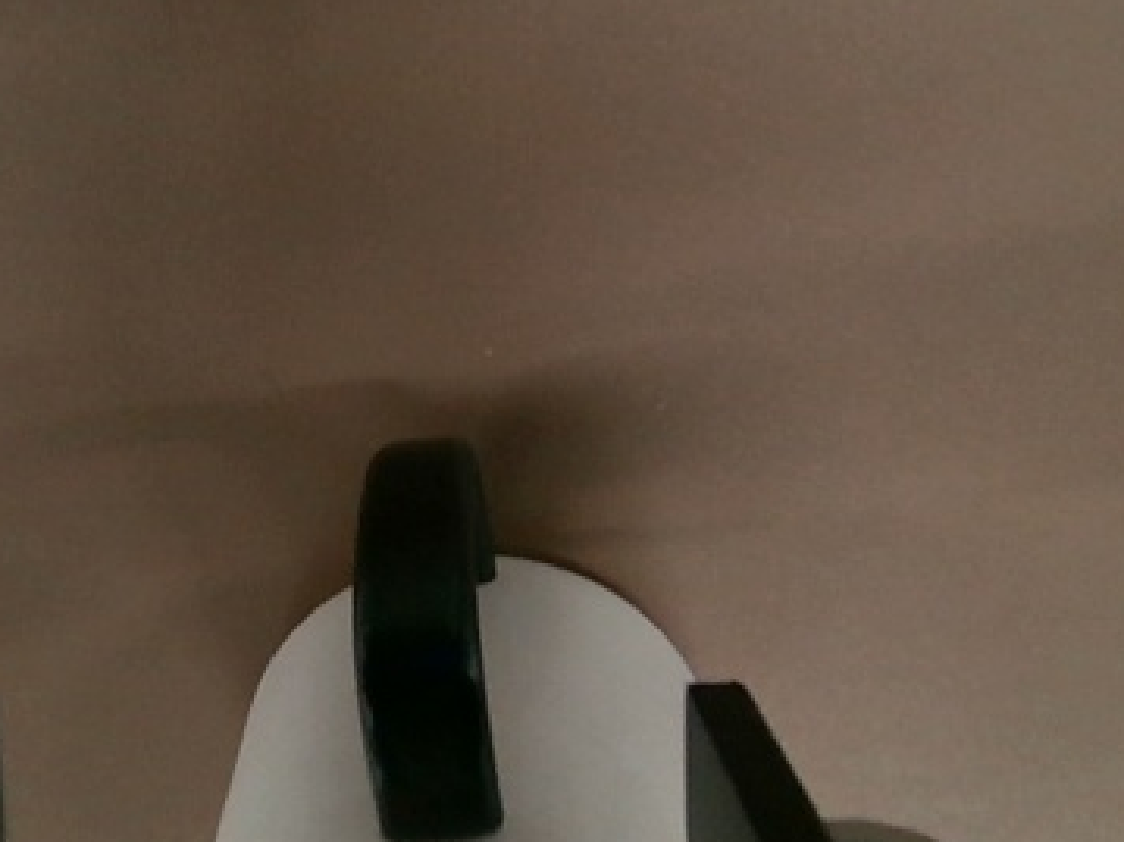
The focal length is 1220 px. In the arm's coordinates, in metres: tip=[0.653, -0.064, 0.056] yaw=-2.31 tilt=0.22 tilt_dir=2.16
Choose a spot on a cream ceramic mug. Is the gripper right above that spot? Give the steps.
Cream ceramic mug: at (446, 809)
Where the gripper would land: (344, 708)
Gap right in the picture ≈ 0.015 m
Gap up in the picture ≈ -0.003 m
Picture right, in the arm's axes = (cos(yaw), sin(yaw)) = (cos(-2.31), sin(-2.31)) = (-0.674, -0.739)
Picture up, in the arm's axes = (-sin(yaw), cos(yaw)) = (0.739, -0.674)
Move = gap right × picture right + gap up × picture up = 0.015 × (-0.674, -0.739) + (-0.003) × (0.739, -0.674) = (-0.012, -0.009) m
Target = tip + move = (0.653, -0.064) + (-0.012, -0.009) = (0.641, -0.073) m
Length of the move = √((-0.012)² + (-0.009)²) = 0.015 m
Lined up (within 0.02 m)? 0.015 < 0.02, so yes
